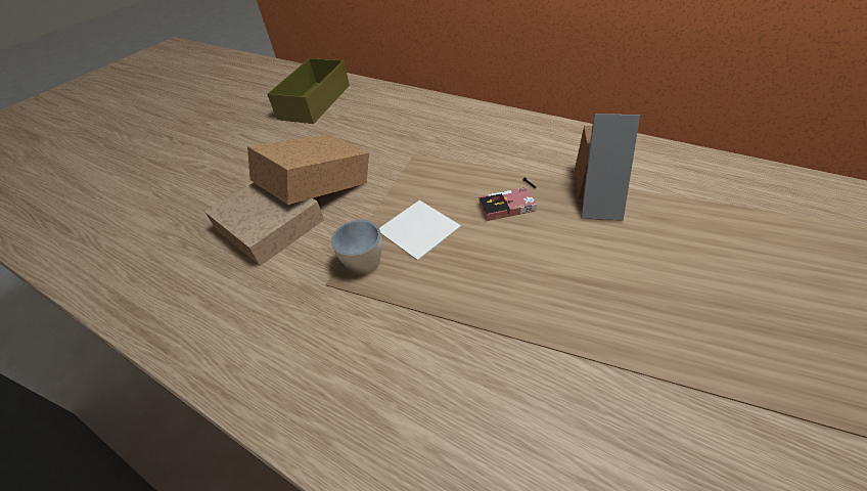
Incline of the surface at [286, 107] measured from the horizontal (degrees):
90 degrees
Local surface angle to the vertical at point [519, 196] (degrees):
90 degrees
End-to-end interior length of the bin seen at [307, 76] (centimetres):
13.2 centimeters
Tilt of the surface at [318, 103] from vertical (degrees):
0 degrees
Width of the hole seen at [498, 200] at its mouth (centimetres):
1.6 centimeters
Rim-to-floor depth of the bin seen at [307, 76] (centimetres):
4.4 centimeters
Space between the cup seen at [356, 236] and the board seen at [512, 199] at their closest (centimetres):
12.6 centimeters
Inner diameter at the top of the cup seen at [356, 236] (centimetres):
4.6 centimeters
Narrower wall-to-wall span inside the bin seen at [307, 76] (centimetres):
6.7 centimeters
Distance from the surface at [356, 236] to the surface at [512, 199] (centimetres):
18.7 centimeters
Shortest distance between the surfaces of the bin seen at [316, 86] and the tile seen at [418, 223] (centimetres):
27.4 centimeters
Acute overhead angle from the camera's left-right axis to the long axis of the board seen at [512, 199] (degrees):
12 degrees
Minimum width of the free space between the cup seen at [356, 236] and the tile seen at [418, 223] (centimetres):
2.2 centimeters
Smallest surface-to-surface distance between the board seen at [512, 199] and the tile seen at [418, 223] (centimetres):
3.1 centimeters
